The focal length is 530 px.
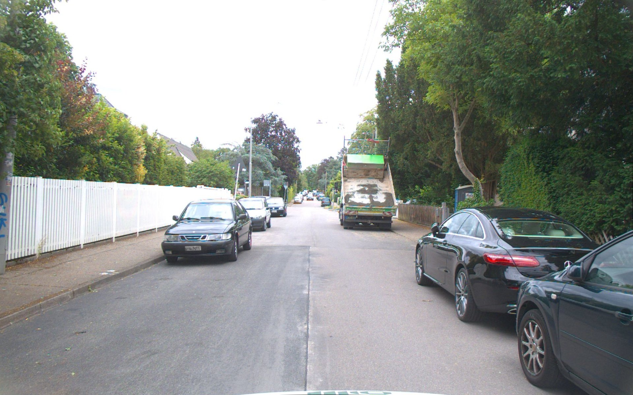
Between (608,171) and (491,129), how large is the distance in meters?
13.1

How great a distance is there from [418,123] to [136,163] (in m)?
12.7

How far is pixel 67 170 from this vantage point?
42.5 ft

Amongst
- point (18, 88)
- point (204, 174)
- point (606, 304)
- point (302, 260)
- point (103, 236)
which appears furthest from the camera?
point (204, 174)

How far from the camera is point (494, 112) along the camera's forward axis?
1421 cm

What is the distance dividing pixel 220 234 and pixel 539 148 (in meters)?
8.25

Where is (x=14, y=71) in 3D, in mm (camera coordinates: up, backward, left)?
(1862, -8431, 4862)

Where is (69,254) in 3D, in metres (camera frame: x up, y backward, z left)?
(-1.34, -12.32, 5.85)

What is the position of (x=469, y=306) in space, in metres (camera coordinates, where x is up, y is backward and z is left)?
(-1.37, -6.78, -1.89)

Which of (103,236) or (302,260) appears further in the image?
(103,236)

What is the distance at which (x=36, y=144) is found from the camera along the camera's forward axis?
912 cm

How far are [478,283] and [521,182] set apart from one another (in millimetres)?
8837

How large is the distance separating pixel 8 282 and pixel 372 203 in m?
18.0

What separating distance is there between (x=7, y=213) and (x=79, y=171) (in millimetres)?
3876

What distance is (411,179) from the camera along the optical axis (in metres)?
32.6

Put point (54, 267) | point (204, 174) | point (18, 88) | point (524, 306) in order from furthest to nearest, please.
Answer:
point (204, 174)
point (54, 267)
point (18, 88)
point (524, 306)

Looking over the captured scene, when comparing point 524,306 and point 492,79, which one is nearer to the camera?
point 524,306

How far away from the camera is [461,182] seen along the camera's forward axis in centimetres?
2583

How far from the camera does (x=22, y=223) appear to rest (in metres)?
10.4

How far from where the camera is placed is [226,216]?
14.5 meters

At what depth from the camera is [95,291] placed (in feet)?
29.1

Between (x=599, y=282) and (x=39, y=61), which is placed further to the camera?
(x=39, y=61)

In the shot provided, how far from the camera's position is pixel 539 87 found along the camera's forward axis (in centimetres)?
1004
